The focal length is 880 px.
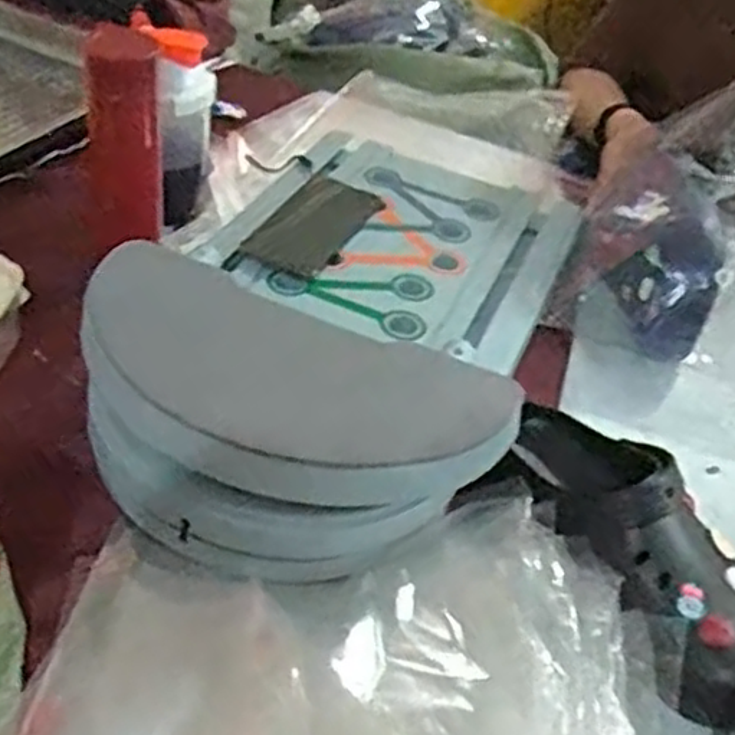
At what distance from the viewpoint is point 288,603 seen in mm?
586

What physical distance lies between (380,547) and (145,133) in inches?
17.14

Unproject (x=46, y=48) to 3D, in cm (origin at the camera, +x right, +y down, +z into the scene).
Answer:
(-42.8, -42.6, 113.0)

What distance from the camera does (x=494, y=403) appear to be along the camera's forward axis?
0.613m

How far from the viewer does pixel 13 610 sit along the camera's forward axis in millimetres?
541

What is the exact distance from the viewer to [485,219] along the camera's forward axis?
85.8cm

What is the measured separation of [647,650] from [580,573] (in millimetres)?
59

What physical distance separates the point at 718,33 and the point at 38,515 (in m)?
1.020

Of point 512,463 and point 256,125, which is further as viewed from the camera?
point 256,125

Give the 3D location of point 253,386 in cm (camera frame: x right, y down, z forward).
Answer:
(-8.4, 1.4, 64.7)

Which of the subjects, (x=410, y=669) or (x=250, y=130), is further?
(x=250, y=130)

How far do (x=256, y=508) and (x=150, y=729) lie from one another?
14.4 centimetres

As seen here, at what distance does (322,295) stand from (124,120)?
0.244 meters

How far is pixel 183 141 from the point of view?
80.5 cm

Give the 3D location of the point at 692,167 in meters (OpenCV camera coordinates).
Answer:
(0.303, -0.187, 0.833)

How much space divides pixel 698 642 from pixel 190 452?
13.18 inches

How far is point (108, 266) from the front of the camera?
650mm

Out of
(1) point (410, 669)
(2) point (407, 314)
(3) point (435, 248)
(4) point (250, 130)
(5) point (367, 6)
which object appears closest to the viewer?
(1) point (410, 669)

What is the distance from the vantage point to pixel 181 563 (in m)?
0.590

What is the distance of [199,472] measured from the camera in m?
0.561

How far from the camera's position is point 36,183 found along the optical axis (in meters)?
0.883

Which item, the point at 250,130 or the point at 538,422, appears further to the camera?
the point at 250,130

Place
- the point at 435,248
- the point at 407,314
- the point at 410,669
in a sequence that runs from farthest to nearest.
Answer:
the point at 435,248 > the point at 407,314 > the point at 410,669
